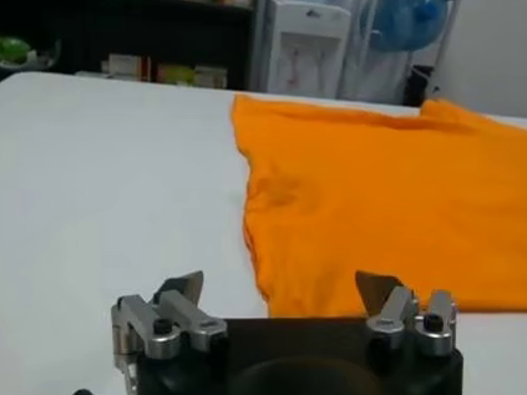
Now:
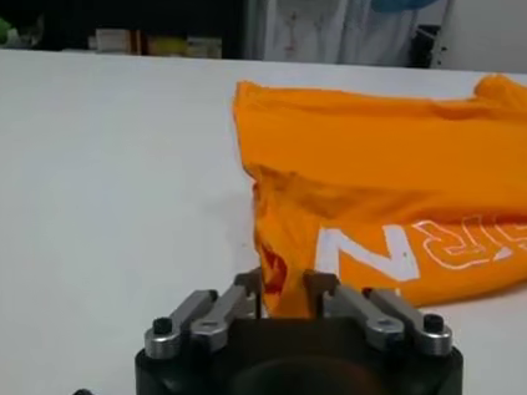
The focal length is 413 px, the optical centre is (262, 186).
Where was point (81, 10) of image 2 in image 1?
[97, 36]
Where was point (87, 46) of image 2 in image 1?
[100, 70]
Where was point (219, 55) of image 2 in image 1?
[225, 84]
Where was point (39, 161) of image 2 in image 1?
[75, 166]
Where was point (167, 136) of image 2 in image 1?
[181, 152]
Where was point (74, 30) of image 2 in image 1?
[87, 53]
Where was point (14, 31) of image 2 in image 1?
[33, 53]
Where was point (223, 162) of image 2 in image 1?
[228, 176]
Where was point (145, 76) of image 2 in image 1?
[161, 101]
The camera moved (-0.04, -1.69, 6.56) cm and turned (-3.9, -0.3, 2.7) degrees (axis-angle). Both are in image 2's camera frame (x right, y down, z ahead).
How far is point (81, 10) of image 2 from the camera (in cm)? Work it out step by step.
Match in image 1: (97, 36)
Lens distortion: small
Without the rotation = (97, 36) rotated by (3.9, 0.3, -2.7) degrees = (87, 12)
Parallax in x = 87 - 81 = 6 px, too small to triangulate
Depth by eye ≈ 168.3 cm
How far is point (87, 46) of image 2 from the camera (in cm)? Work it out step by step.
Match in image 1: (100, 70)
Lens distortion: small
Without the rotation = (100, 70) rotated by (3.9, 0.3, -2.7) degrees = (93, 47)
Parallax in x = 93 - 87 = 6 px, too small to triangulate
Depth by eye ≈ 172.0 cm
